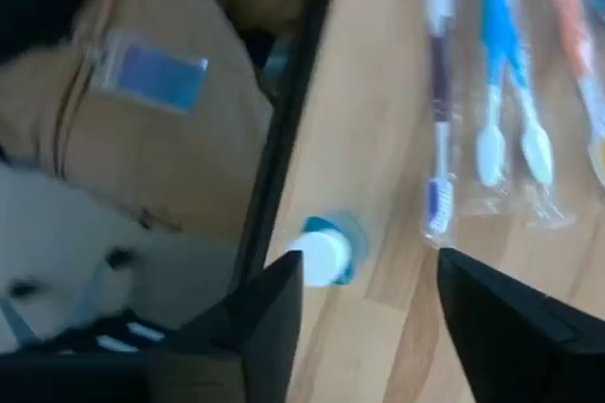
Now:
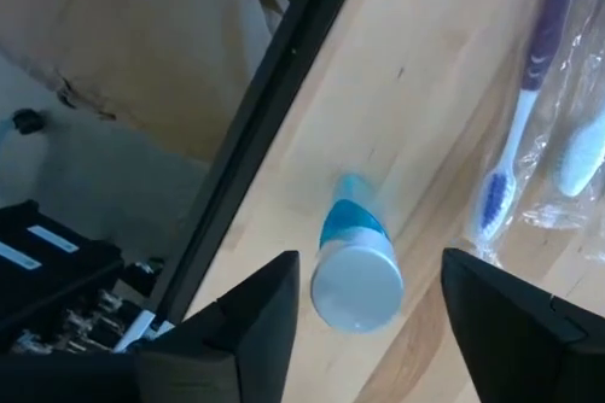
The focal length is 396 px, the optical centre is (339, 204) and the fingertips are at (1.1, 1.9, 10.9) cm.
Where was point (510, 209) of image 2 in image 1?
[452, 206]
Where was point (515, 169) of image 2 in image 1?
[444, 176]
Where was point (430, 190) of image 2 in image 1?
[395, 208]
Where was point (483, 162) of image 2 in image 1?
[423, 177]
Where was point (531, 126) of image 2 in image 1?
[450, 144]
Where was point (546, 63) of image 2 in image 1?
[445, 102]
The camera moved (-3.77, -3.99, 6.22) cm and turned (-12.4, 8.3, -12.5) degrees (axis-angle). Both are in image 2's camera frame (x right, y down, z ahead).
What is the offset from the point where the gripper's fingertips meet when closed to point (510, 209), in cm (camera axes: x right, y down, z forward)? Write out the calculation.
In image 1: (452, 206)
Lens distortion: small
Without the rotation = (452, 206) rotated by (12.4, -8.3, 12.5) degrees = (400, 139)
Disparity in x = 400 − 510 = -110 px
Pixels from centre = 400 − 339 = 61 px
Depth = (focal length × move right − pixels from centre × move ahead) / disparity = (396 × (-3.77) − 61 × 6.22) / (-110) = (-1492.92 − 379.42) / (-110) = -1872.34 / (-110) = 17.0 cm
Right of the camera = (x − centre x) × depth / focal length = (510 − 339) × 17.0 / 396 = 7.3 cm
Down from the camera = (y − centre y) × depth / focal length = (209 − 204) × 17.0 / 396 = 0.2 cm
From the fingertips = (right, down, depth) − fingertips = (7.3, 0.2, 17.0) − (1.1, 1.9, 10.9) = (6.2, -1.7, 6.1) cm
If I closed now, would that point be between the fingertips? no
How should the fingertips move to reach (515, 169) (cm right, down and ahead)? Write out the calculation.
In image 1: (444, 176)
Lens distortion: small
Without the rotation = (444, 176) rotated by (12.4, -8.3, 12.5) degrees = (400, 108)
Disparity in x = 400 − 515 = -115 px
Pixels from centre = 400 − 339 = 61 px
Depth = (focal length × move right − pixels from centre × move ahead) / disparity = (396 × (-3.77) − 61 × 6.22) / (-115) = (-1492.92 − 379.42) / (-115) = -1872.34 / (-115) = 16.3 cm
Right of the camera = (x − centre x) × depth / focal length = (515 − 339) × 16.3 / 396 = 7.2 cm
Down from the camera = (y − centre y) × depth / focal length = (169 − 204) × 16.3 / 396 = -1.4 cm
From the fingertips = (right, down, depth) − fingertips = (7.2, -1.4, 16.3) − (1.1, 1.9, 10.9) = (6.1, -3.3, 5.4) cm
If I closed now, would that point be between the fingertips? no
